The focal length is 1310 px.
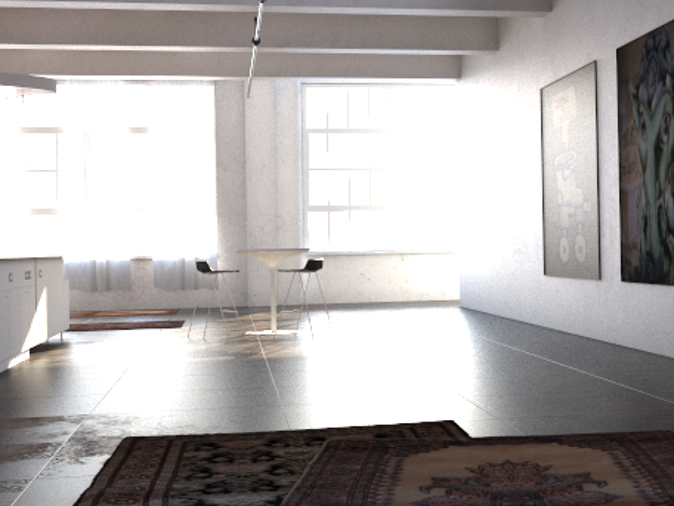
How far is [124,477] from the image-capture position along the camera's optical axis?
555 cm

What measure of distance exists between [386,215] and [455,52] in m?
6.05

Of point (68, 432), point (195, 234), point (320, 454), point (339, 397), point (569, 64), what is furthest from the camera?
point (195, 234)

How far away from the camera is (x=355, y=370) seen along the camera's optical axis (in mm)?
10115

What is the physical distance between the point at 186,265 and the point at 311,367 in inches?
460

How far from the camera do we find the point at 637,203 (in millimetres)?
11108

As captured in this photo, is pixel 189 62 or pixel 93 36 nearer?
pixel 93 36

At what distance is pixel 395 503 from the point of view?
4.66 meters

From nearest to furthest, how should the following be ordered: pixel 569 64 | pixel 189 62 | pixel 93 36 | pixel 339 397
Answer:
pixel 339 397 < pixel 569 64 < pixel 93 36 < pixel 189 62

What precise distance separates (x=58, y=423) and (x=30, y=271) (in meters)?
4.88

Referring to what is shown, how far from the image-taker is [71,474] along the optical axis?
229 inches

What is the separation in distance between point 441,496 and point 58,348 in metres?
9.33

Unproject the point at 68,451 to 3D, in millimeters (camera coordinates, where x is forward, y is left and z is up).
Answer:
(6475, 1247, -937)

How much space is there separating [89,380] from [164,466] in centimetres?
436

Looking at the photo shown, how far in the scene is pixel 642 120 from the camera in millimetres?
10929

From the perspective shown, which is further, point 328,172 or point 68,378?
point 328,172

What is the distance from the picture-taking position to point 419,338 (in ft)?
44.2

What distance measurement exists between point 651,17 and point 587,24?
1984 millimetres

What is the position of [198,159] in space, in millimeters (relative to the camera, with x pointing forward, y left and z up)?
(22191, 2247, 1557)

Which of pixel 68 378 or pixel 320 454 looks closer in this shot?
pixel 320 454

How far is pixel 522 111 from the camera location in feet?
51.1

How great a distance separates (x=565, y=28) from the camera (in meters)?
13.5

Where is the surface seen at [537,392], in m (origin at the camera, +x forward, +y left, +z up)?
(8.19, -1.26, -0.88)
